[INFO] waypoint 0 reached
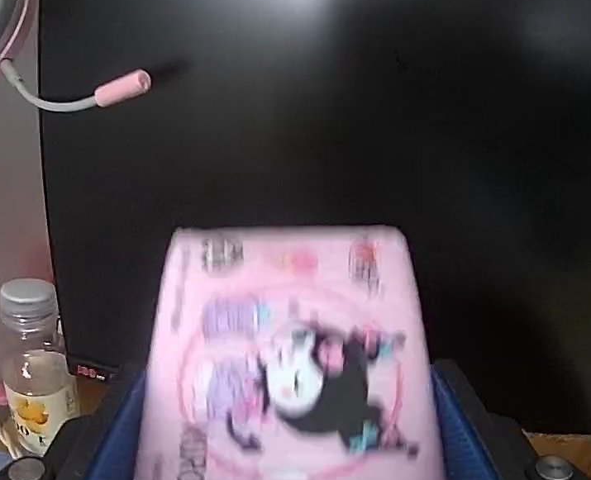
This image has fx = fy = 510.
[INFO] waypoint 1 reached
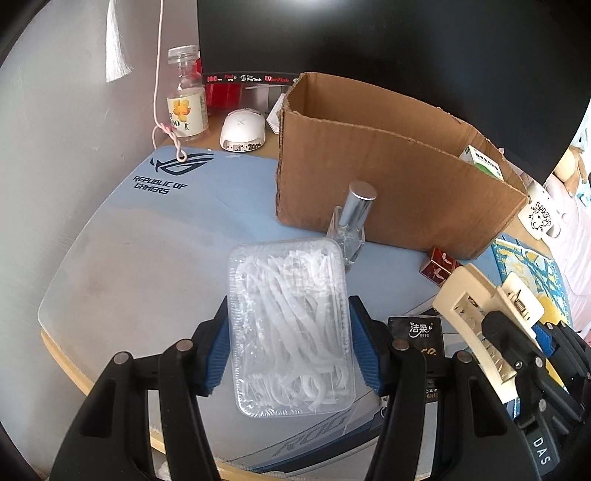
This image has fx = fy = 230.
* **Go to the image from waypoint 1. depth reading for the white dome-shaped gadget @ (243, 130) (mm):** 271
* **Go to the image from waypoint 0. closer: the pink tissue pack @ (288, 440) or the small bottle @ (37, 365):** pink tissue pack
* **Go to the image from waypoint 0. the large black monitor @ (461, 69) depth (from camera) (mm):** 207
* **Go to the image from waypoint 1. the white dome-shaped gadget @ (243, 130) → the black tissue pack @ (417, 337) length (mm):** 296
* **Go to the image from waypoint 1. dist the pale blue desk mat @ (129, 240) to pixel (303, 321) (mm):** 187
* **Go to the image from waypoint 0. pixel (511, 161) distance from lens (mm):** 222
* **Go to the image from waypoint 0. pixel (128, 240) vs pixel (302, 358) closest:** pixel (302, 358)
